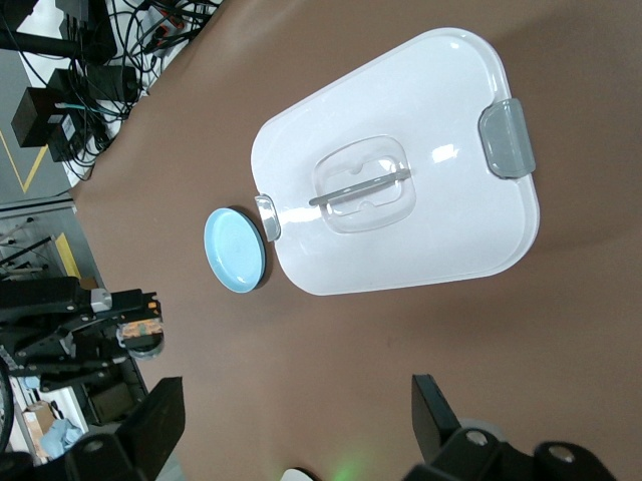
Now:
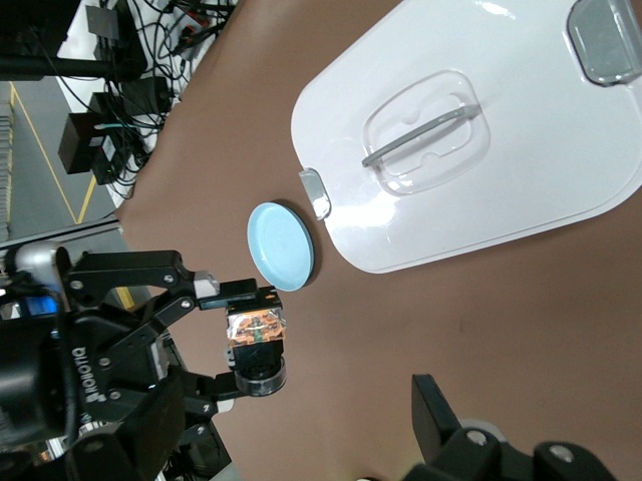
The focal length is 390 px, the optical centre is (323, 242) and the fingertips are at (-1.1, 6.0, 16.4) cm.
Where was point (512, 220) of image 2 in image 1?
[427, 269]
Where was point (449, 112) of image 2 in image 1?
[384, 176]
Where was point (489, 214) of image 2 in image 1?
[409, 261]
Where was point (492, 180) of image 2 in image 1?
[414, 234]
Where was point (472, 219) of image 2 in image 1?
[397, 263]
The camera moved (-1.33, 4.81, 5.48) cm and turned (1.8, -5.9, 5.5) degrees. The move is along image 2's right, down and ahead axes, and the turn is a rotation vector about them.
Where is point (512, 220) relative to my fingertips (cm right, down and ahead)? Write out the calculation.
Same point in image 1: (427, 269)
Lens distortion: small
With the camera's turn undone = (427, 269) rotated by (-1.8, 5.9, -5.5) degrees = (474, 270)
Parallax in y = 270 - 220 = 50 px
Pixels from centre = 270 - 242 = 28 px
Depth = (focal length * move down - pixels from centre * move ahead) / parallax = (390 * 4.81 - 28 * 5.48) / 50 = (1875.9 - 153.44) / 50 = 1722.46 / 50 = 34.4 cm
Right of the camera = (x - centre x) * depth / focal length = (512 - 323) * 34.4 / 390 = 16.7 cm
Down from the camera = (y - centre y) * depth / focal length = (220 - 242) * 34.4 / 390 = -1.9 cm
Offset = (right, down, depth) - fingertips = (16.7, -1.9, 34.4) - (-1.1, 6.0, 16.4) = (17.8, -7.9, 18.0) cm
Would the fingertips close on that exact spot? no
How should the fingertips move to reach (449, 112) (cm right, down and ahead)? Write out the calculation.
Same point in image 1: (384, 176)
Lens distortion: small
With the camera's turn undone = (384, 176) rotated by (-1.8, 5.9, -5.5) degrees = (419, 180)
Parallax in y = 180 - 112 = 68 px
Pixels from centre = 180 - 242 = -62 px
Depth = (focal length * move down - pixels from centre * move ahead) / parallax = (390 * 4.81 - (-62) * 5.48) / 68 = (1875.9 - (-339.76)) / 68 = 2215.66 / 68 = 32.6 cm
Right of the camera: about 10.7 cm
Down from the camera: about -10.9 cm
Offset = (right, down, depth) - fingertips = (10.7, -10.9, 32.6) - (-1.1, 6.0, 16.4) = (11.8, -16.9, 16.2) cm
Would the fingertips close on that exact spot? no
